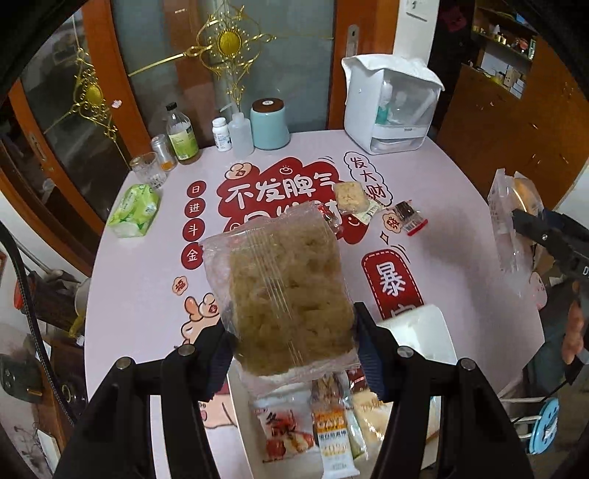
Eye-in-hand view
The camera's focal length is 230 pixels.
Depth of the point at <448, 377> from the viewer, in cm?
~5.8cm
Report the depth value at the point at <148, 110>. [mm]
~478mm
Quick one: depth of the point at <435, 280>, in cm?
~39.0cm
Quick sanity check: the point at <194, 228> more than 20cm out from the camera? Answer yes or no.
yes
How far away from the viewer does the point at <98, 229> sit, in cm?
~78.8cm
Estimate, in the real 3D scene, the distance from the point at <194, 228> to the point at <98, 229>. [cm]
~79.6cm
